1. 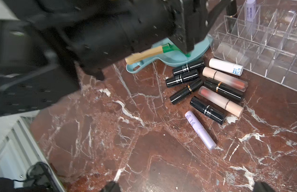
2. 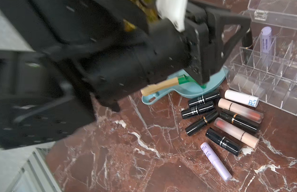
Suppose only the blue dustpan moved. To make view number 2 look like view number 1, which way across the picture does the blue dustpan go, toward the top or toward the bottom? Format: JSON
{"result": "toward the top"}
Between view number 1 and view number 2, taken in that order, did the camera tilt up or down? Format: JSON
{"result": "up"}
